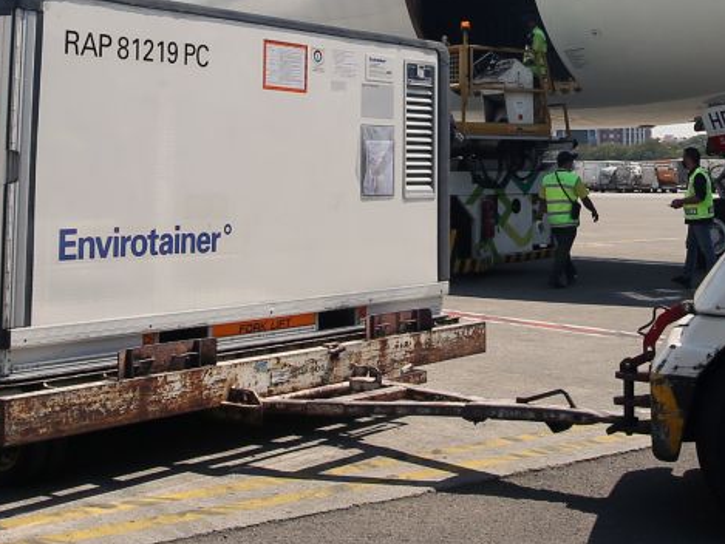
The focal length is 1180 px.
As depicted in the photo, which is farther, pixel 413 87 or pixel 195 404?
pixel 413 87

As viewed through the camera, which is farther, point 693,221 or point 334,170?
point 693,221

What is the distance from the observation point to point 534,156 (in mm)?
13996

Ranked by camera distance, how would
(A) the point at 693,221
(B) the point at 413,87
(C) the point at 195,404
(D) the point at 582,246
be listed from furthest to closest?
(D) the point at 582,246, (A) the point at 693,221, (B) the point at 413,87, (C) the point at 195,404

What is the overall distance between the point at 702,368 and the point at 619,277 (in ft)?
33.2

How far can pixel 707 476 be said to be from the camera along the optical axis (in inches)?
175

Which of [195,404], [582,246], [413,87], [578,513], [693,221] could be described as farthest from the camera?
[582,246]

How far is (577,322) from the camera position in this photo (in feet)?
34.3

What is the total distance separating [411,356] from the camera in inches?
265

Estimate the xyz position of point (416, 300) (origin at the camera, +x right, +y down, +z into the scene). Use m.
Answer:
(0.32, 0.16, 7.01)

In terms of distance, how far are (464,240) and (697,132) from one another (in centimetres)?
341

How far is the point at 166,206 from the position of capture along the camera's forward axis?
579cm

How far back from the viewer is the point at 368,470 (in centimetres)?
582

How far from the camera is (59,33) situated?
5359 millimetres

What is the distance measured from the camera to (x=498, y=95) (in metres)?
13.3

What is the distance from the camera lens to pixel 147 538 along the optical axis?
16.3ft

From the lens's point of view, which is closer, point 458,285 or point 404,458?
point 404,458

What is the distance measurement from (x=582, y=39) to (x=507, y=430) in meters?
7.01

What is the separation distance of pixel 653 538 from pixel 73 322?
105 inches

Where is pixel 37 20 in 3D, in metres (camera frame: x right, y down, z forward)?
(-1.36, -1.08, 5.28)

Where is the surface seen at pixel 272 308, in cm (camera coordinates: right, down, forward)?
(-44, 17, 628)

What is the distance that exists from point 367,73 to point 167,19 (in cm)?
134

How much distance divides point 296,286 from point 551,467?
1.65 metres
